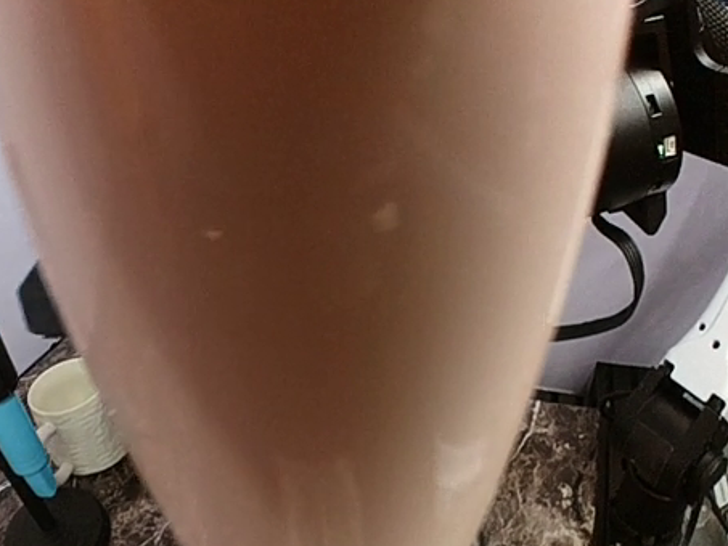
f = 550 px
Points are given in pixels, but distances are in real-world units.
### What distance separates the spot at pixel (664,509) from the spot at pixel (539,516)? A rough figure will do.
Roughly 114 mm in a straight line.

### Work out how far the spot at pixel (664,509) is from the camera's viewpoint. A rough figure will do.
Looks like 349 mm.

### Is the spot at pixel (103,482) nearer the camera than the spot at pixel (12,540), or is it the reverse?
The spot at pixel (12,540), it seems.

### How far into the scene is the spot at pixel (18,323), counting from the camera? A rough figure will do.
The camera is 662 mm from the spot at pixel (18,323).

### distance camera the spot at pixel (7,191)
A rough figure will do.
633 mm from the camera.

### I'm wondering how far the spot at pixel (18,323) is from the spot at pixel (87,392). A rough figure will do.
My estimate is 241 mm.

